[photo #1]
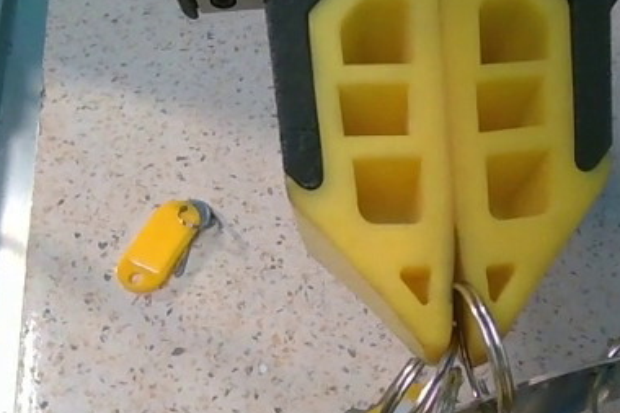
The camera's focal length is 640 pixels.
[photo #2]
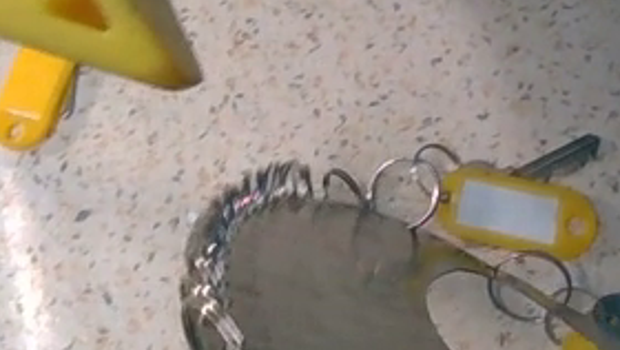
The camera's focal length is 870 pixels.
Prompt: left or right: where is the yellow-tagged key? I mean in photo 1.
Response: left

